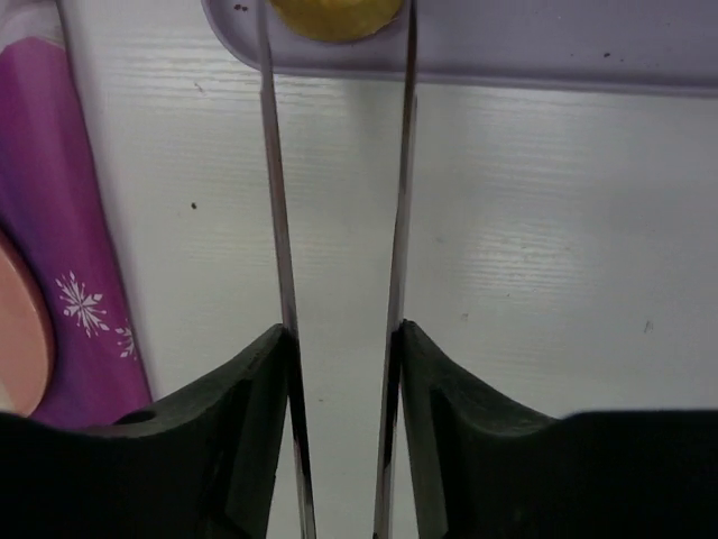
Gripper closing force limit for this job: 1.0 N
1. Would pixel (272, 28) be more than 28 cm from the camera in this shot? Answer yes or no.
No
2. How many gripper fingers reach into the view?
There are two gripper fingers.
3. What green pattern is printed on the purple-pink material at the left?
The pattern is white, not green; it's snowflakes.
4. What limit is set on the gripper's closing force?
The closing force limit is 1.0 N.
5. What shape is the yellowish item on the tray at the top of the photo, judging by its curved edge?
Round
